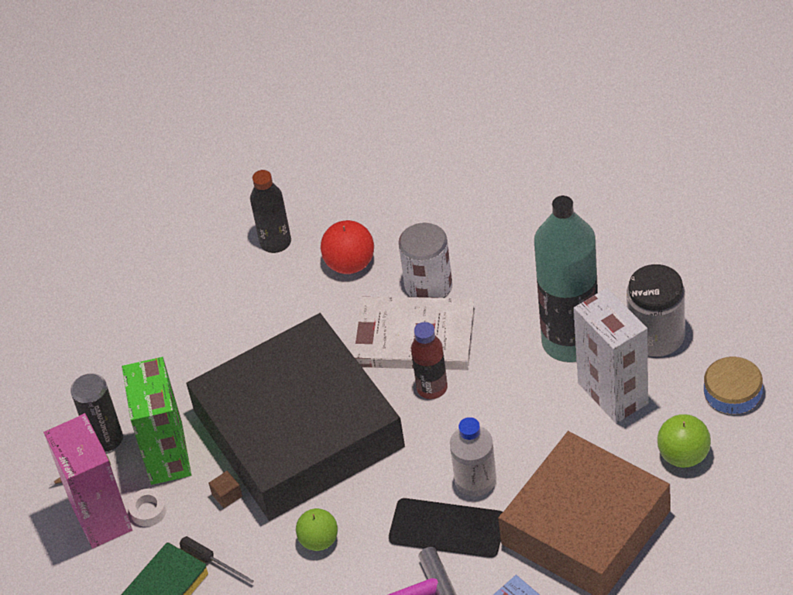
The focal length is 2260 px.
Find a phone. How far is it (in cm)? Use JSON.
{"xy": [446, 527], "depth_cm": 319.8}
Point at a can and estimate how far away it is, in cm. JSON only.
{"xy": [732, 385], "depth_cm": 327.1}
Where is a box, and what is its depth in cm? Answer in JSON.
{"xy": [612, 355], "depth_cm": 316.7}
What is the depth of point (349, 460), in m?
3.248
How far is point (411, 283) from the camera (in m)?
3.439
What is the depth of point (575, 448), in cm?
318.7
